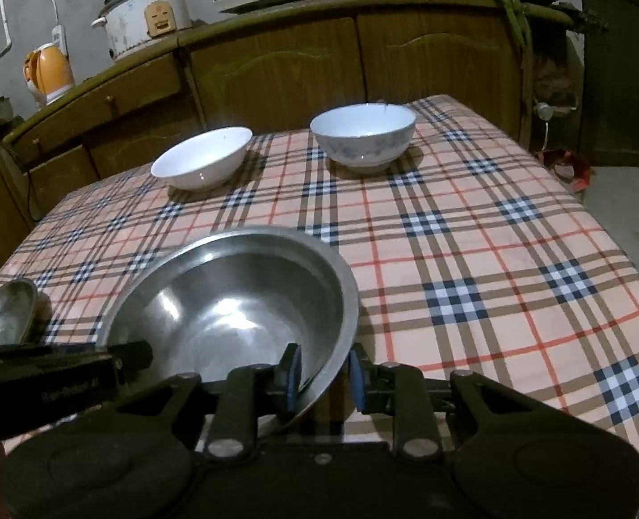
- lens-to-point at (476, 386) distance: 7.7 centimeters
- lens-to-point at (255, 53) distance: 60.6 centimeters
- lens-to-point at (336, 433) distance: 16.4 centimeters
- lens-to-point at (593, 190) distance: 102.6 centimeters
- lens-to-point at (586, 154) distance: 114.2 centimeters
